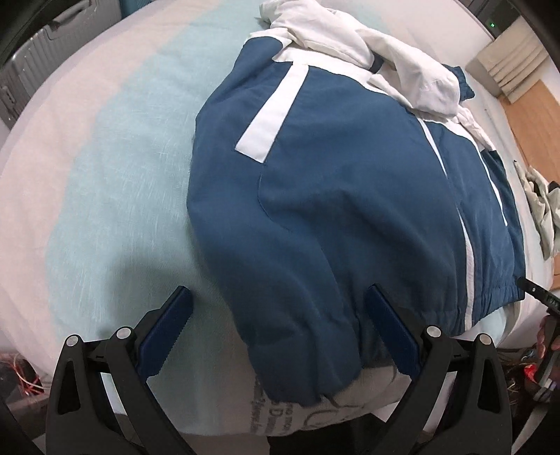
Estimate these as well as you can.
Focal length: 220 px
camera to the surface at x=430, y=206 distance pls
Answer in a sentence.
Answer: Relative to the camera, the surface at x=430, y=206 sits at a depth of 13 cm.
Estimate the depth separation of the surface at x=181, y=67 relative to the surface at x=134, y=199. Answer in a sentence.
Answer: In this image, the surface at x=181, y=67 is behind the surface at x=134, y=199 by roughly 5 cm.
Can you tell how far the bed near x=104, y=174 is from the camera? Answer in a sentence.
Answer: From the lens, the bed near x=104, y=174 is about 10 cm away.
Can you tell how far the surface at x=219, y=394 is from the camera? Answer in a sentence.
Answer: Measured from the camera, the surface at x=219, y=394 is 9 cm away.
Not the pixel distance, the real one: how far is the bed near x=104, y=174 from the surface at x=200, y=310? Answer in a sentence.
Answer: A straight line from the bed near x=104, y=174 to the surface at x=200, y=310 would be 11 cm long.
How distant is the surface at x=329, y=363 from the surface at x=134, y=199? Answer in a sentence.
Answer: The segment joining the surface at x=134, y=199 and the surface at x=329, y=363 has a length of 14 cm.
i need the depth for the surface at x=329, y=363
Tell me briefly.
Answer: The surface at x=329, y=363 is at a depth of 9 cm.
How far does the surface at x=442, y=174 lie from the point of view of this shot? Answer in a sentence.
Answer: From where the picture was taken, the surface at x=442, y=174 is about 15 cm away.
